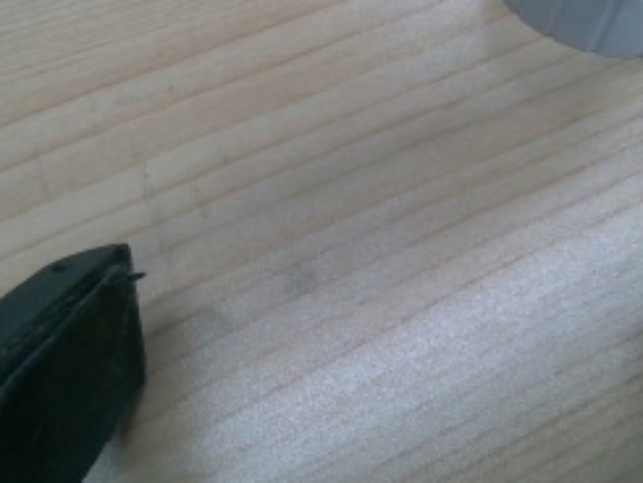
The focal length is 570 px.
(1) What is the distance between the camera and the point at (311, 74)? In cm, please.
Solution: 12.5
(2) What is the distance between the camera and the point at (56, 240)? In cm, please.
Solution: 11.1
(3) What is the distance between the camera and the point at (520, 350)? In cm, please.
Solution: 9.6
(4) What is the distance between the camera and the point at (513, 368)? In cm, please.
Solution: 9.5
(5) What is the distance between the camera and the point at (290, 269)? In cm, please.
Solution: 10.6
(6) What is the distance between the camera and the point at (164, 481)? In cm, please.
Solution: 9.2
